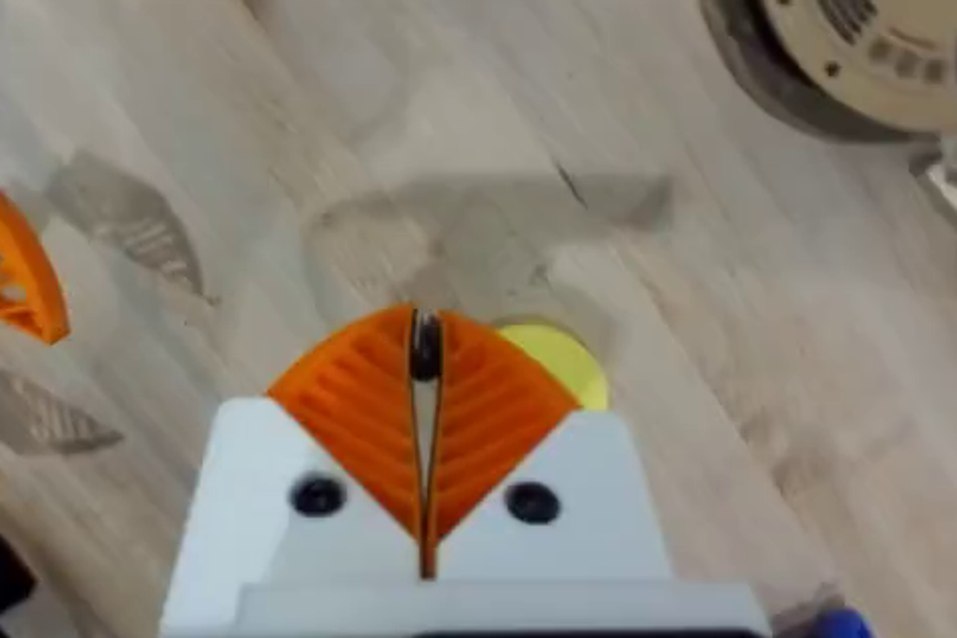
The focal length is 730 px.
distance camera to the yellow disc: 42.5 centimeters
